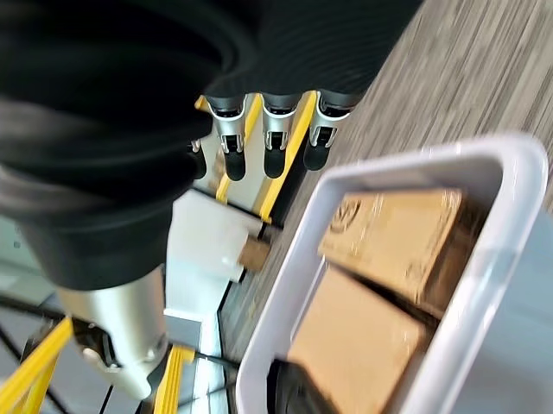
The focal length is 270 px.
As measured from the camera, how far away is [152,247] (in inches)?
2.86

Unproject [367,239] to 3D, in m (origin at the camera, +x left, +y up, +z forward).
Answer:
(-0.150, -0.027, 0.392)

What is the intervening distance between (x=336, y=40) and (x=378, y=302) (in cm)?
37.6

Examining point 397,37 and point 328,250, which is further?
point 328,250

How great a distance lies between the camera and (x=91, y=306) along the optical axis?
0.251ft

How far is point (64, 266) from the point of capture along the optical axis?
2.61 inches

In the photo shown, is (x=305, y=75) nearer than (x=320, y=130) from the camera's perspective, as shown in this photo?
Yes

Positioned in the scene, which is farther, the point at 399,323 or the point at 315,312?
the point at 315,312

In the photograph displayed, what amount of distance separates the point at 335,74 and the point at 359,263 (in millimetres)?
352

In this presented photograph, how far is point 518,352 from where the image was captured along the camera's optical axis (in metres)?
0.250

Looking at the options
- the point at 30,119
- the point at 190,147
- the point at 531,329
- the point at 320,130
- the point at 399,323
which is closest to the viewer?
the point at 30,119

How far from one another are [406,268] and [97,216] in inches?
13.32

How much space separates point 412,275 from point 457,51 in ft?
3.814

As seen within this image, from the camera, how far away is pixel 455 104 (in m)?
0.979

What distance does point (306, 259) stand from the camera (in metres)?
0.493

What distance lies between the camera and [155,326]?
0.298 feet

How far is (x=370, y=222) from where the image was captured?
1.315ft

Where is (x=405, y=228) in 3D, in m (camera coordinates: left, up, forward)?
(-0.178, -0.010, 0.342)

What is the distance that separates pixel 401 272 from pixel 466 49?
3.698ft

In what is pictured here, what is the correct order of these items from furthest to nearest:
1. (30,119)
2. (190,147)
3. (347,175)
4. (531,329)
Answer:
(347,175)
(531,329)
(190,147)
(30,119)

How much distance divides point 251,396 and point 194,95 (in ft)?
1.801

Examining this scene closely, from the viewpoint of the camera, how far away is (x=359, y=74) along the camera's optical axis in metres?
0.078

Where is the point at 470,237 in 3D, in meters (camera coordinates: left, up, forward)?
(-0.220, -0.018, 0.290)
